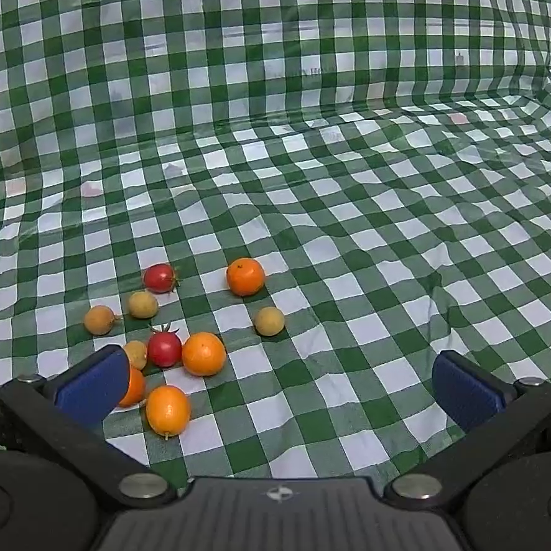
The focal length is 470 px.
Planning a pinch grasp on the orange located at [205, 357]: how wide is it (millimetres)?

38

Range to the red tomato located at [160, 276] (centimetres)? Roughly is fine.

47

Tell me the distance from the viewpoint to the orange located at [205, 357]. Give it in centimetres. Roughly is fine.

38

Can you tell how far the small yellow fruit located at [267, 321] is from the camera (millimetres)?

422

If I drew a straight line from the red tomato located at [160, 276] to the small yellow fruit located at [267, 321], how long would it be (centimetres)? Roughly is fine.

13

